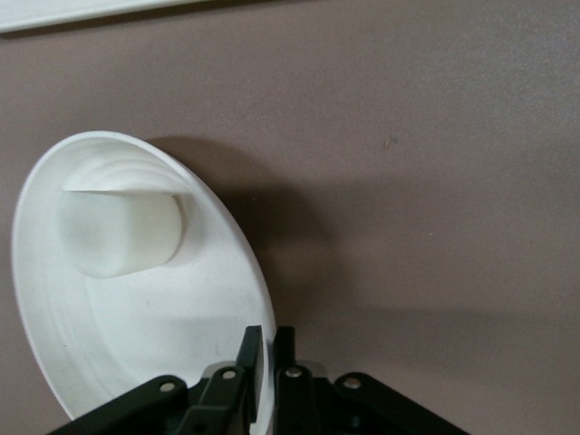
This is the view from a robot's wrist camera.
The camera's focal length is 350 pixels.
The image puts the plate located at (154, 344) at a depth of 21.5 centimetres.
The image puts pixel (374, 81) at a depth of 15.5 centimetres.
The image puts pixel (128, 25) at a depth of 18.7 centimetres.
The image puts pixel (9, 330) at a depth of 27.1 centimetres.
The image puts pixel (484, 341) at a depth of 16.1 centimetres.
The image puts pixel (556, 279) at a depth of 14.7 centimetres.
Seen from the camera, pixel (261, 189) lies at a depth of 18.1 centimetres.
